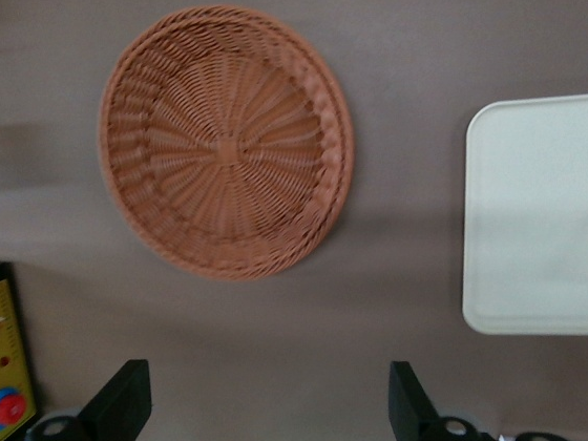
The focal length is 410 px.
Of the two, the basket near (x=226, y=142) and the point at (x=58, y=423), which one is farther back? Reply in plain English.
Probably the basket near (x=226, y=142).
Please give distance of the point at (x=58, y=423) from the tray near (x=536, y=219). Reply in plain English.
47.9 cm or so.
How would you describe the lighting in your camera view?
Dim and soft, with faint shadows
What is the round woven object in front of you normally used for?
Holding or serving items
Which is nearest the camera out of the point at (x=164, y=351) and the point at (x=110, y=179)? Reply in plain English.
The point at (x=110, y=179) is nearer.
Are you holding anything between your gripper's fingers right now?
No, there is nothing between the gripper's fingers.
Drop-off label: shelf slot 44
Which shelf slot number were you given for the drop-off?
Slot 44
